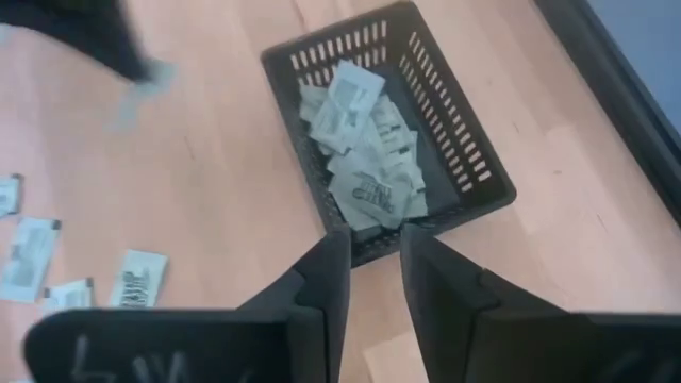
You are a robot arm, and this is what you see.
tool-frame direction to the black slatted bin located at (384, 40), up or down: up
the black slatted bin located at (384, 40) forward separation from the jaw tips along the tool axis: 7.3 in
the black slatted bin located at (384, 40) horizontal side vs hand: right
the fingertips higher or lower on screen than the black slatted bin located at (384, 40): lower
